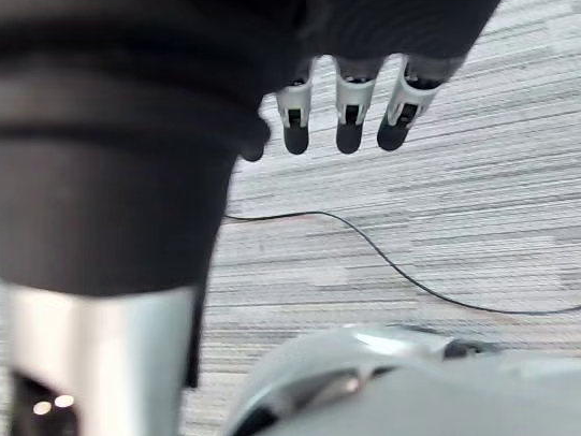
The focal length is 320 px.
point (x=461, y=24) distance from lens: 6 centimetres
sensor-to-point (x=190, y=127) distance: 8 centimetres
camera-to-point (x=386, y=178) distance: 60 centimetres
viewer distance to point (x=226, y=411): 61 centimetres
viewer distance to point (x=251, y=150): 8 centimetres
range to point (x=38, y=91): 7 centimetres
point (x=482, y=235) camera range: 52 centimetres
